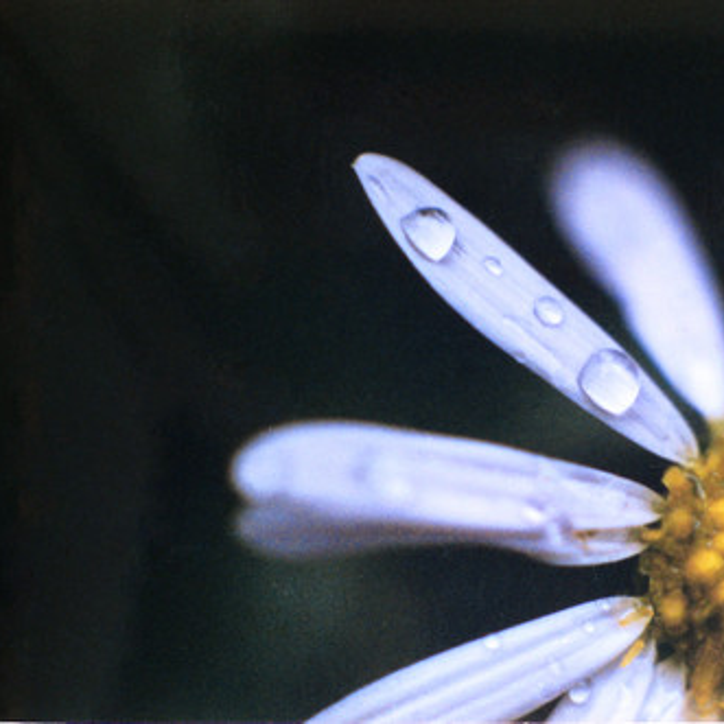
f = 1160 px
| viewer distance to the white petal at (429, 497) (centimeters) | 4.0 |
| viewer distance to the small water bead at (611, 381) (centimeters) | 4.3 |
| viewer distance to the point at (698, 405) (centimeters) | 4.3 |
